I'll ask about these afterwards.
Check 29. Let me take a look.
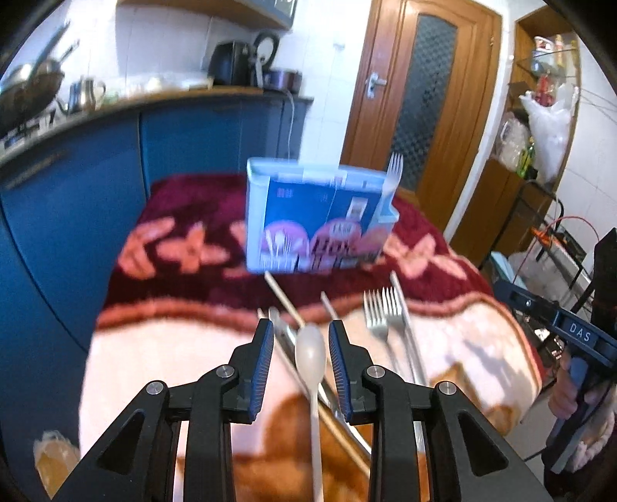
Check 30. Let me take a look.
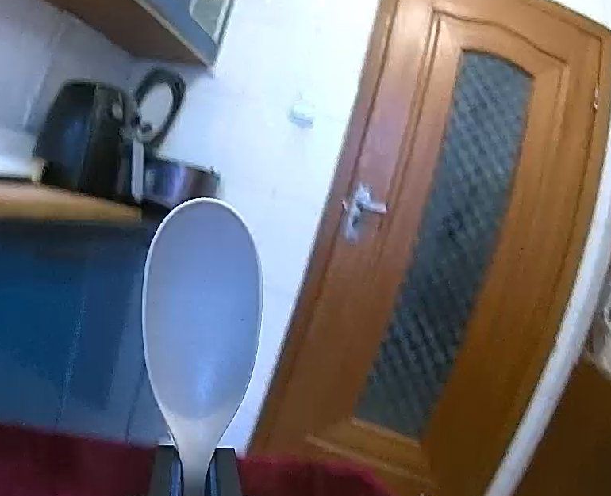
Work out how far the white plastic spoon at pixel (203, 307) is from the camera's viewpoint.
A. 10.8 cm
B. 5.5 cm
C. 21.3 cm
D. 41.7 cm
A
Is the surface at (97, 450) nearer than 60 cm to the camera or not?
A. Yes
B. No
A
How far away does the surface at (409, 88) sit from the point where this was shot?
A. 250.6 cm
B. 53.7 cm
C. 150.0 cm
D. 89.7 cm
C
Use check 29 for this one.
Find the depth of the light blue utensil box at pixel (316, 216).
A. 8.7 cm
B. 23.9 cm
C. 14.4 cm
B
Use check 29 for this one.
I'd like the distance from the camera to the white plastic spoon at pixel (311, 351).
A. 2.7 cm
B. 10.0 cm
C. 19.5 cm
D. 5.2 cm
C
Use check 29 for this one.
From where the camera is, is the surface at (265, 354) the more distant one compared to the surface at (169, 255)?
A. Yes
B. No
B
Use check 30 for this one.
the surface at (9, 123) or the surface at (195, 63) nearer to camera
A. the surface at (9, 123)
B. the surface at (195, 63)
A
